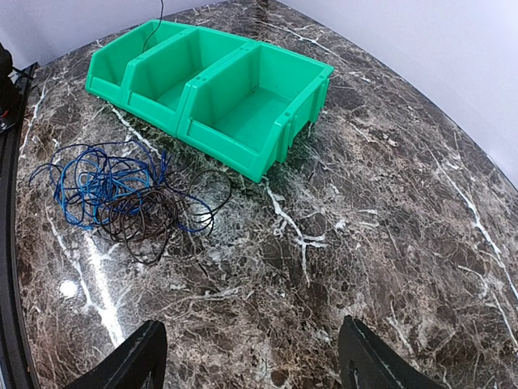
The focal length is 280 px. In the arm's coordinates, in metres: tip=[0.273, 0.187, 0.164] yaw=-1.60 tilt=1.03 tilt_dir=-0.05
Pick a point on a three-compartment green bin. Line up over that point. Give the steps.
Three-compartment green bin: pixel (236, 96)
Where the gripper would land: (249, 348)
Gap right in the picture ≈ -0.019 m
Gap up in the picture ≈ 0.316 m
Picture right, in the arm's axes = (cos(yaw), sin(yaw)) = (cos(-1.60), sin(-1.60)) = (-0.029, -1.000)
Picture up, in the arm's axes = (-sin(yaw), cos(yaw)) = (1.000, -0.029)
Move = gap right · picture right + gap up · picture up = -0.019 · (-0.029, -1.000) + 0.316 · (1.000, -0.029) = (0.317, 0.010) m
Goal = tip + move = (0.273, 0.187) + (0.317, 0.010) = (0.590, 0.197) m
Length of the move = √(0.317² + 0.010²) = 0.317 m
Lined up before moving (within 0.02 m)? 0.317 ≥ 0.02, so no
